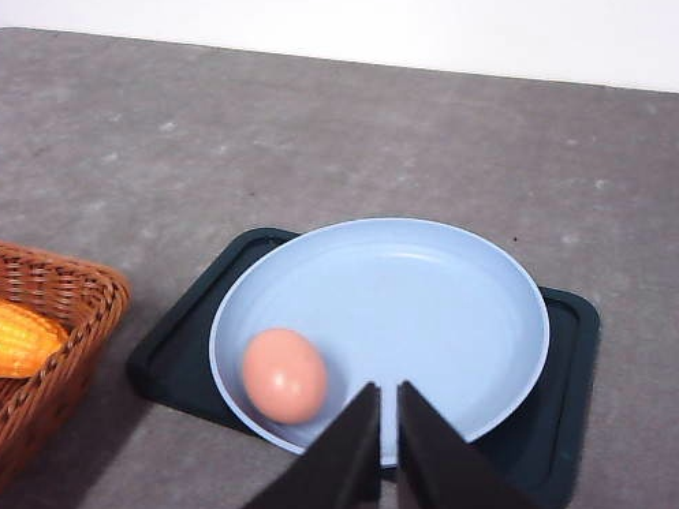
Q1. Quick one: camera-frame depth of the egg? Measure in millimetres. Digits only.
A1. 327

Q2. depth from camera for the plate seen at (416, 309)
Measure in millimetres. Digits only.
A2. 401

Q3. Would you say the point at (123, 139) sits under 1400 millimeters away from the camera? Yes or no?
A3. Yes.

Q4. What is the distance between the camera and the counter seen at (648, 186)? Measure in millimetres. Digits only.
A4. 503

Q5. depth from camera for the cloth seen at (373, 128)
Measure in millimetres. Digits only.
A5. No cloth in this image.

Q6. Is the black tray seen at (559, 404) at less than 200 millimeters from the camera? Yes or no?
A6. No.

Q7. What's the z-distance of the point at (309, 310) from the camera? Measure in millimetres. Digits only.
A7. 407

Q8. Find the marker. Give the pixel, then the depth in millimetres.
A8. Not in this picture.

